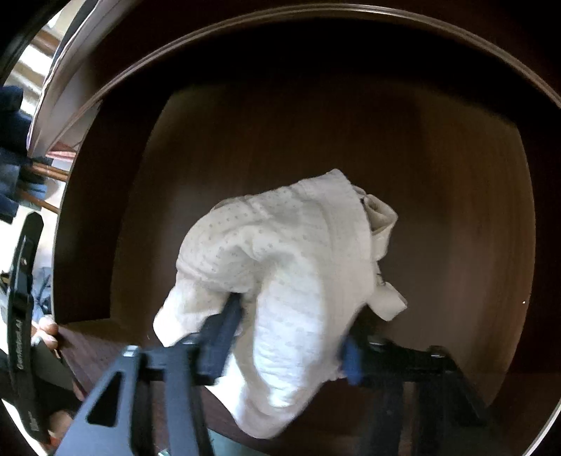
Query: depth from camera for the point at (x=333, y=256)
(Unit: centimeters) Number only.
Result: 8
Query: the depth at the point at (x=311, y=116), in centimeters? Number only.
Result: 12
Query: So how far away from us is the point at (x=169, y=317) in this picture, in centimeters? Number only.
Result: 9
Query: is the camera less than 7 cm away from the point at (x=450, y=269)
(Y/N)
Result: N
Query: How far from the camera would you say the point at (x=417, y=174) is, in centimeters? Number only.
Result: 10
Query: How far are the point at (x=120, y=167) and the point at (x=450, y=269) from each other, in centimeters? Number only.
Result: 23
